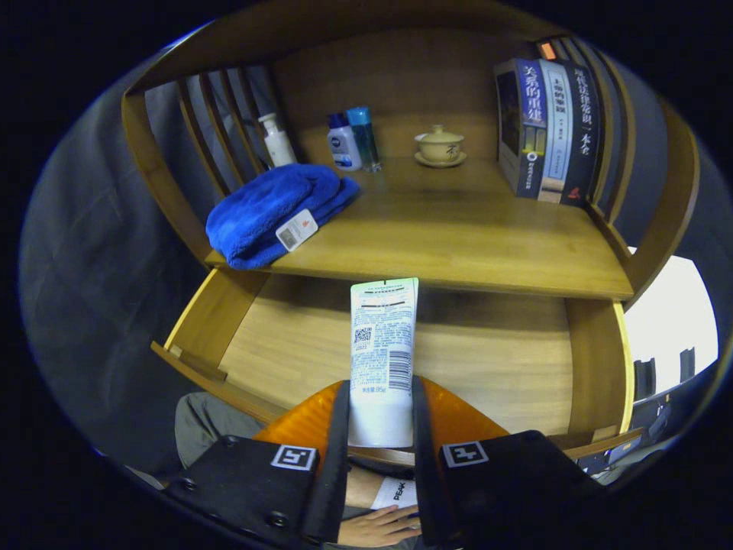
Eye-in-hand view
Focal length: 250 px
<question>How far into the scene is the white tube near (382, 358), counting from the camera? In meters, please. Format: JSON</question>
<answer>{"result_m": 0.131}</answer>
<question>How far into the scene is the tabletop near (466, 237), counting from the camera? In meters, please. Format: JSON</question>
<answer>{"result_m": 0.242}</answer>
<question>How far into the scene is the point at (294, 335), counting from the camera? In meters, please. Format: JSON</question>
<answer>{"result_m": 0.346}</answer>
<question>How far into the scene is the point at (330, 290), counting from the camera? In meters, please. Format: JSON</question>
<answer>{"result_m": 0.392}</answer>
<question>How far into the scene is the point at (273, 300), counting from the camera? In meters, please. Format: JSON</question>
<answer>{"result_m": 0.405}</answer>
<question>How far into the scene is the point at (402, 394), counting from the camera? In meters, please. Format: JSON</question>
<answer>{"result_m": 0.116}</answer>
